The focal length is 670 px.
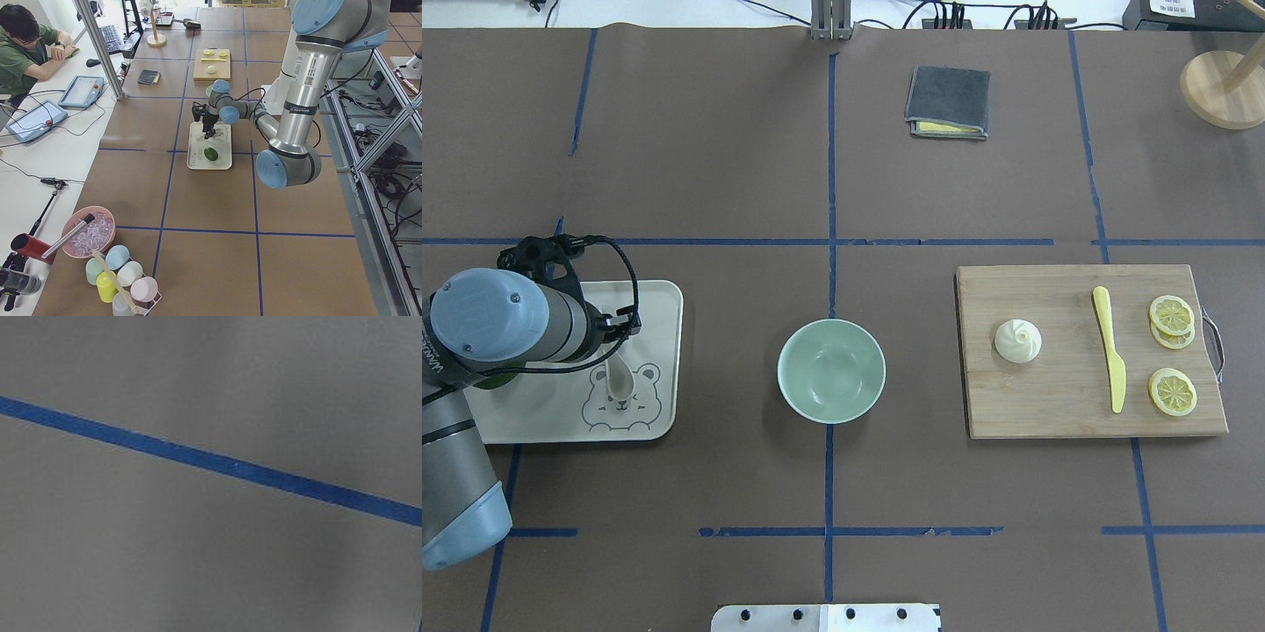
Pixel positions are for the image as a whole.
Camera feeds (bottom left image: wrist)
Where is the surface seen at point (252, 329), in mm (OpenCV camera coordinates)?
(24, -83, 387)

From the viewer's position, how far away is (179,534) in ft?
1.25

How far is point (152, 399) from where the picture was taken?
395 mm

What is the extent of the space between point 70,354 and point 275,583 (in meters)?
0.18

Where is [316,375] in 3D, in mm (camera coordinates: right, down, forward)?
(60, -56, 377)

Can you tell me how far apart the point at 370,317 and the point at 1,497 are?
23.5 centimetres

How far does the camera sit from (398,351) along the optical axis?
369 millimetres

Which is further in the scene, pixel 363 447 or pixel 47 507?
pixel 47 507

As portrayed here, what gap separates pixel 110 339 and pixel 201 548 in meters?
0.13

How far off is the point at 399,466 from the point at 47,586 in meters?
0.21

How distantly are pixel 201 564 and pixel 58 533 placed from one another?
0.276 ft

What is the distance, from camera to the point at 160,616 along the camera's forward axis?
0.38 m

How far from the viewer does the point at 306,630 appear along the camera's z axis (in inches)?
14.26

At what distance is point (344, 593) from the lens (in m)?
0.36

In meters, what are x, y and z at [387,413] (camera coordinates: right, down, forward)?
(0.098, -0.034, 0.366)

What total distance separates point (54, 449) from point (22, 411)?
3.0cm

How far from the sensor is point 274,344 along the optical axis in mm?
384

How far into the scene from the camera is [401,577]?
35.5cm

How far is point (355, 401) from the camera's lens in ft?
1.22
